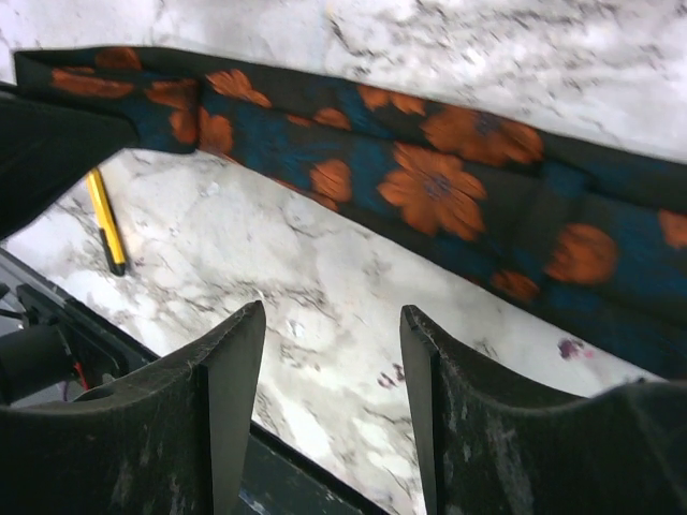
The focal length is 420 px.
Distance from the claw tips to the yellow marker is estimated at 0.254m.
